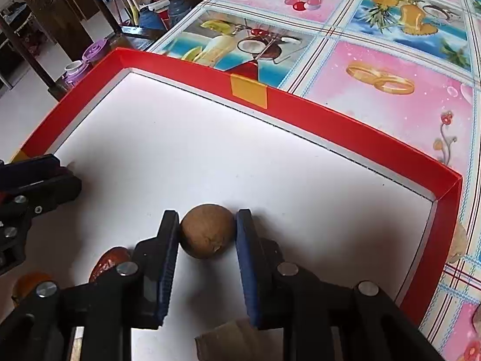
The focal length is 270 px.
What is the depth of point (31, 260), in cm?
15.2
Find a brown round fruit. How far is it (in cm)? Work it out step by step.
Pixel: (208, 230)
Edges: (207, 203), (207, 259)
Size in pixels = 259 − 203 = 56 px
Physical size ≈ 2.5 cm
Depth = focal length × physical size / size in pixels = 270 × 2.5 / 56 = 12.1 cm
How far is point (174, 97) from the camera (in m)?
0.195
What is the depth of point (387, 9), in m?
0.197
